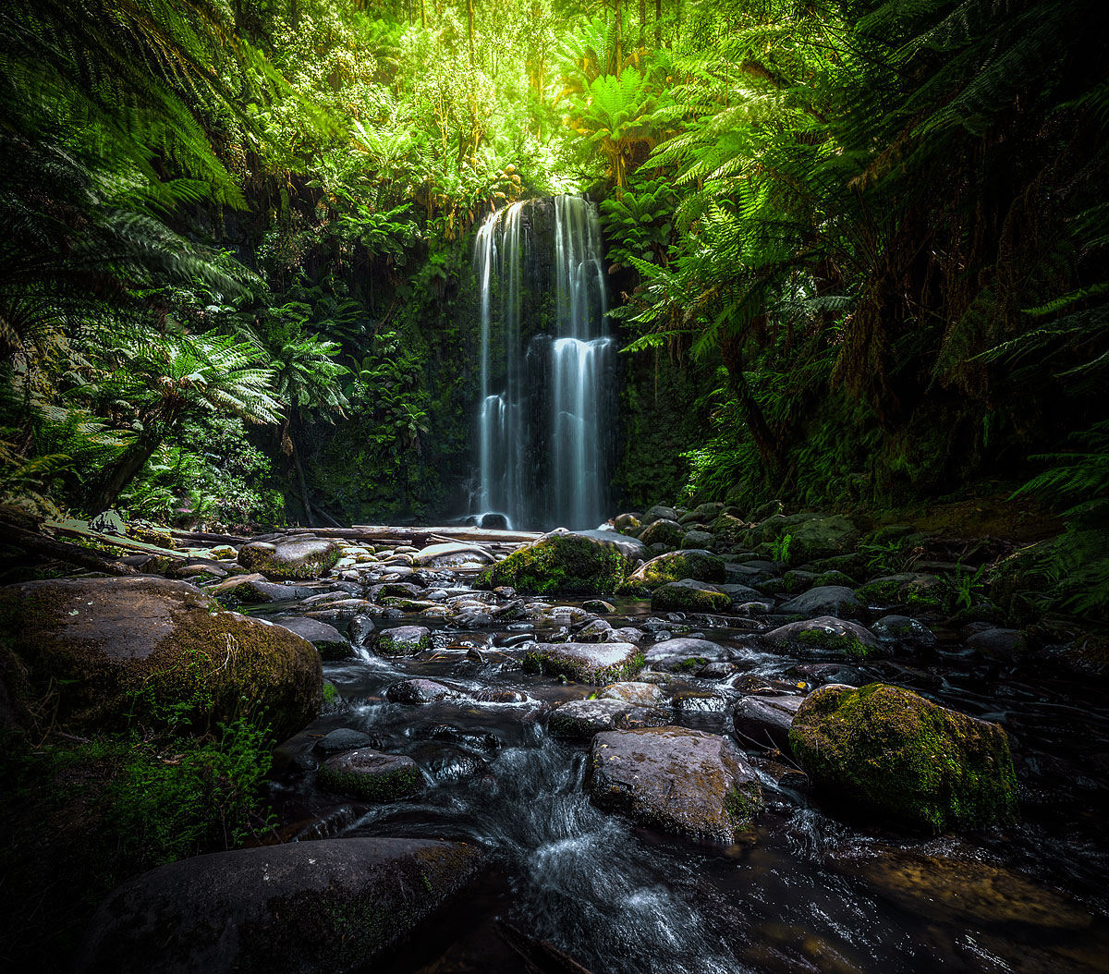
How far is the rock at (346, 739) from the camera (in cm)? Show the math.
Opposite edges: (313, 750), (372, 740)
Actual span ~ 30.3 cm
Span in the image = sqrt((372 - 313)**2 + (750 - 740)**2) = 60 px
Focal length ~ 460 px
Distance from the camera = focal length * actual span / span in the image = 460 * 30.3 / 60 = 232.3 cm
